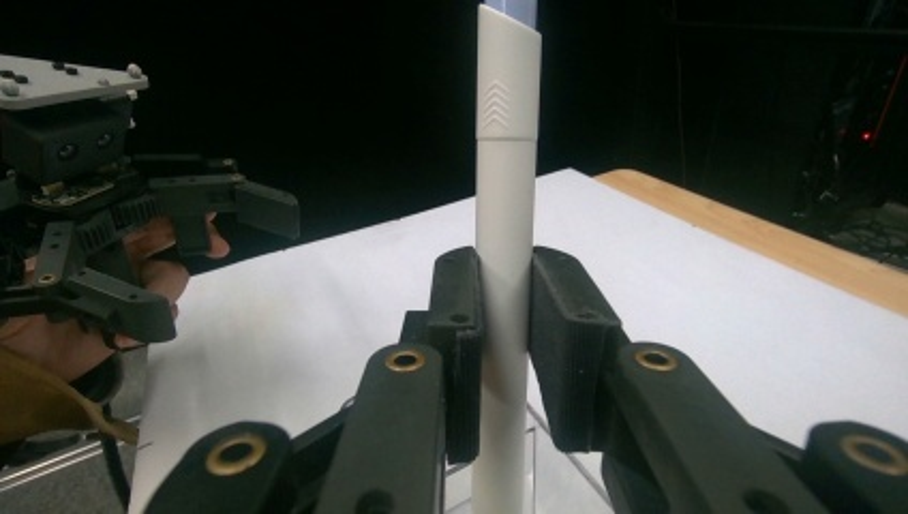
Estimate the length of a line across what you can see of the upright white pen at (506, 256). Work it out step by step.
True size ~ 1.0 cm
Edges: (478, 256), (530, 257)
Size in the image = sqrt((530 - 478)**2 + (257 - 256)**2) = 52 px
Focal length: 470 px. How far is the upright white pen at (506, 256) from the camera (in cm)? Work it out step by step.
Depth = focal length * true size / size in the image = 470 * 1.0 / 52 = 9.0 cm
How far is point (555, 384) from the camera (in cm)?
7.9
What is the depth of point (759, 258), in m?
0.419
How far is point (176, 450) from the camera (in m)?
0.286
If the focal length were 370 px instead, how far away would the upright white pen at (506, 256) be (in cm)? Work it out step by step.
Depth = focal length * true size / size in the image = 370 * 1.0 / 52 = 7.1 cm
